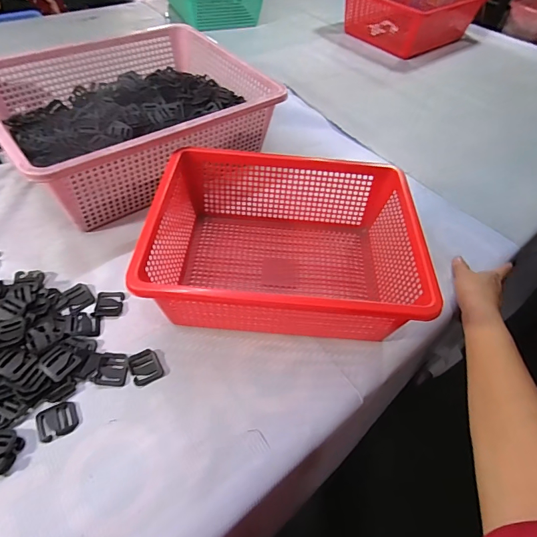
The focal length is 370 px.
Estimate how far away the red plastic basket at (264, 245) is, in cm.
46.3
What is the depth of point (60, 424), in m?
0.357
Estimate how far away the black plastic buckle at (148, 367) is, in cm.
39.9
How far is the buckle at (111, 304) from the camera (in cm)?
44.6
